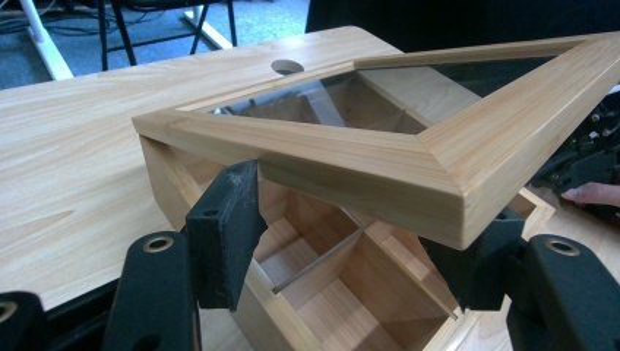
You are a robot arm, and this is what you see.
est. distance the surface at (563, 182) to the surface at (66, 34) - 192.5 cm
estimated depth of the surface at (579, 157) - 30.7 cm
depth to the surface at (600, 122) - 29.7 cm
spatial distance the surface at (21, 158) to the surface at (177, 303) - 32.7 cm
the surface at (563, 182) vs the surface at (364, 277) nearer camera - the surface at (364, 277)
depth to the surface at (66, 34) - 146.8 cm
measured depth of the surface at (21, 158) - 27.9 cm
